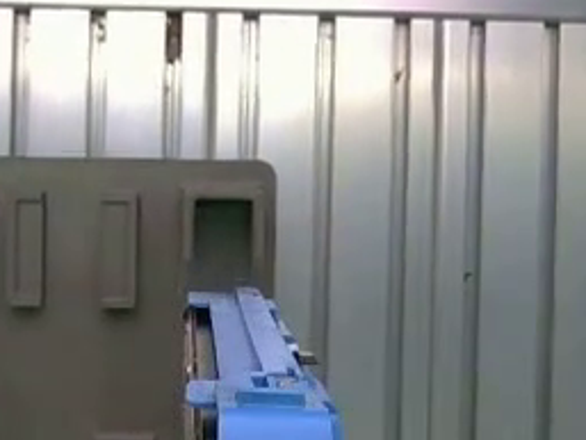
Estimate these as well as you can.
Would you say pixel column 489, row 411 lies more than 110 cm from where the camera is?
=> no
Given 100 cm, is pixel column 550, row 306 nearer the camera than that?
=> yes
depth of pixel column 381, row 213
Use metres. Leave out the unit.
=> 0.484
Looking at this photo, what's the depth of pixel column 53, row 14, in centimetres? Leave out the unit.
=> 45.8
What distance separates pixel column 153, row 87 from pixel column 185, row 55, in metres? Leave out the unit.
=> 0.024
